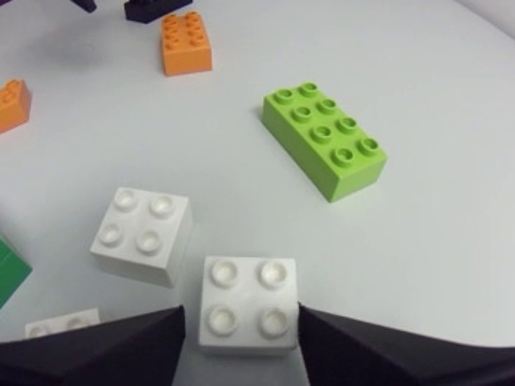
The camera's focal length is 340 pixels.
- How wide is the white brick, for grasping purposes? (in m)
= 0.032
